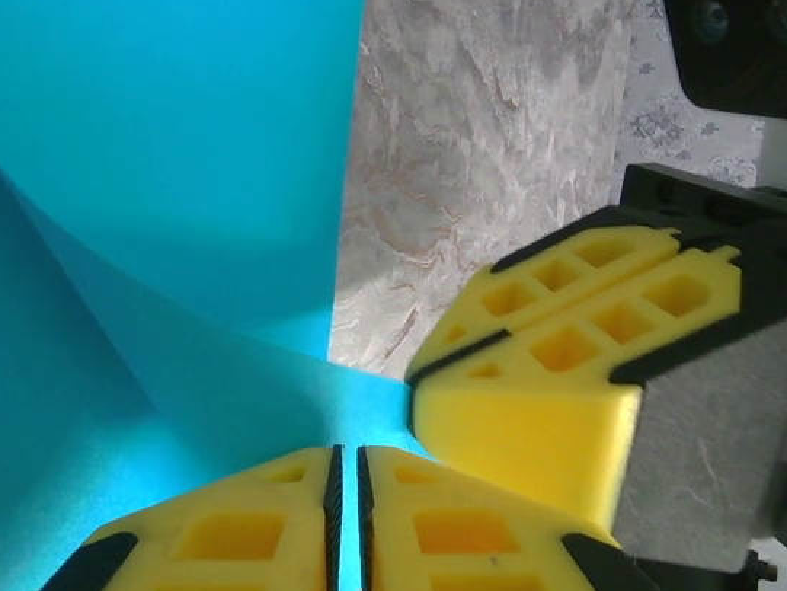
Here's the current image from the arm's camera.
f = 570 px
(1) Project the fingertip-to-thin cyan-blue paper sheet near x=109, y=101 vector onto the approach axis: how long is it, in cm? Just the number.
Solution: 1.8
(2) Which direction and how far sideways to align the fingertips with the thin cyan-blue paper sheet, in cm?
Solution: 3.6 to the left
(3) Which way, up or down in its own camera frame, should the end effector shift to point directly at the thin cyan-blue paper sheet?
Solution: up
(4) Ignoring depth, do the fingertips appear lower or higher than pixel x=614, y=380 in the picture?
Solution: lower
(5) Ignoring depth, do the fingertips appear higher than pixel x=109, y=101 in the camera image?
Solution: no
